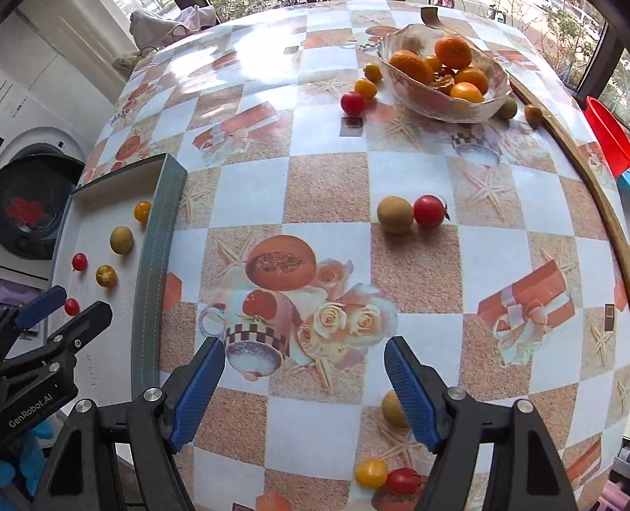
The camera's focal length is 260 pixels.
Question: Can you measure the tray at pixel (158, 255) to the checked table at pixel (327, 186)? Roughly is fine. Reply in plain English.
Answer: Best guess: 151 millimeters.

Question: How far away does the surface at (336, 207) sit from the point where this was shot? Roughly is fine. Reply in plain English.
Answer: It's about 193 millimeters away.

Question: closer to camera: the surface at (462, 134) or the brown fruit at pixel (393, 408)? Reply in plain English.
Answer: The brown fruit at pixel (393, 408), by the look of it.

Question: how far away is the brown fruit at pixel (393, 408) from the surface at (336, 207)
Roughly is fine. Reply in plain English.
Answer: 143 millimeters or so.

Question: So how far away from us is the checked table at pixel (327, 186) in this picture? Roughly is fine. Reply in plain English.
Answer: I'd say 199 millimeters.

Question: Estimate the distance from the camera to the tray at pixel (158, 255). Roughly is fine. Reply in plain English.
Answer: Estimated at 194 millimeters.

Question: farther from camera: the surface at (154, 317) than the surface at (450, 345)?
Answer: yep

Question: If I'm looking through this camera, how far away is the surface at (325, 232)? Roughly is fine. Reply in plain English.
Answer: 189 millimeters or so.

